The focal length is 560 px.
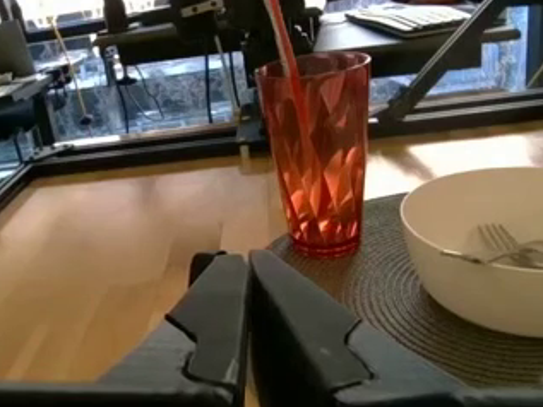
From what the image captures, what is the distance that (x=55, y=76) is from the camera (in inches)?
89.56

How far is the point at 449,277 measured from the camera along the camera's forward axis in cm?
37.2

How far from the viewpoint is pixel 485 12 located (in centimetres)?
73.9

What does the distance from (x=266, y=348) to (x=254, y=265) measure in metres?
0.016

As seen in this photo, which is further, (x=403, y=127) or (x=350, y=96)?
(x=403, y=127)

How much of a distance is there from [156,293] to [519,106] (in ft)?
1.819

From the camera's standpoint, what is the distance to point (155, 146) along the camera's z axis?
817mm

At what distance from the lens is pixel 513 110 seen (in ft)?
2.509

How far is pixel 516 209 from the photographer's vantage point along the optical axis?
1.527ft

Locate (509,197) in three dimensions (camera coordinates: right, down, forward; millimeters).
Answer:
(186, -5, 467)

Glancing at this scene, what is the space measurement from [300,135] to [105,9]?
863mm

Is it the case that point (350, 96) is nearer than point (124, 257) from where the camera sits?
Yes

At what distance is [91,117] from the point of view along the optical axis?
3.071m

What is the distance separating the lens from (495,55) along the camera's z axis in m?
0.967

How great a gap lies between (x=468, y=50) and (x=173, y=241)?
479 millimetres

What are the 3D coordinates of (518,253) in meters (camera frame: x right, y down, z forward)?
(0.186, 0.038, 0.454)

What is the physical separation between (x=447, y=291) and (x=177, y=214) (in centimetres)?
32.9

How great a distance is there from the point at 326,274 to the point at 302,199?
65 mm

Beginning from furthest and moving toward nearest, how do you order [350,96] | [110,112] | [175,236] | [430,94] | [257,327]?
[110,112] > [430,94] > [175,236] > [350,96] > [257,327]

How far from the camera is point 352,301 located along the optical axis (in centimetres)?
42.5

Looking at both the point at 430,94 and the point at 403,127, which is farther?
the point at 430,94

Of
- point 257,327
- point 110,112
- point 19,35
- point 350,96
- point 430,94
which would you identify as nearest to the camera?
point 257,327

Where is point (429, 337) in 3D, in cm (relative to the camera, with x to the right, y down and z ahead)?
(10.0, 8.7, 38.0)
